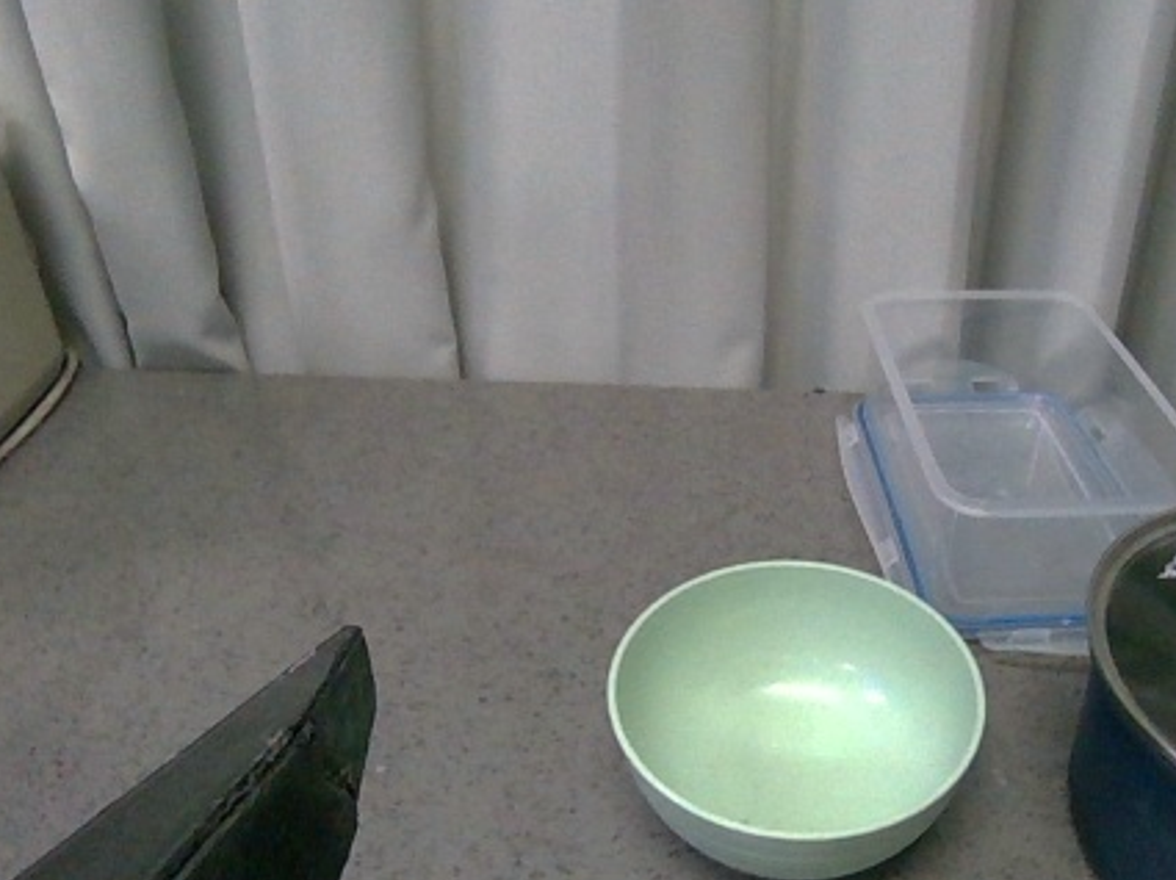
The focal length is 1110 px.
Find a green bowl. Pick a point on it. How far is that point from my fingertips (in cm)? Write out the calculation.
Where the fingertips would meet: at (801, 654), depth ≈ 10.0 cm
Green bowl: at (798, 704), depth ≈ 45.2 cm
Forward = object depth - fingertip depth = 45.2 - 10.0 = 35.2 cm
Right of the fingertips ≈ 2.6 cm
Down from the fingertips ≈ 10.0 cm
Total distance = √(forward² + right² + down²) = √(35.2² + 2.6² + 10.0²) = 36.7 cm
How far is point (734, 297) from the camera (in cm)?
67.5
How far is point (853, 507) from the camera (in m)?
0.595
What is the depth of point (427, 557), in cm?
55.5
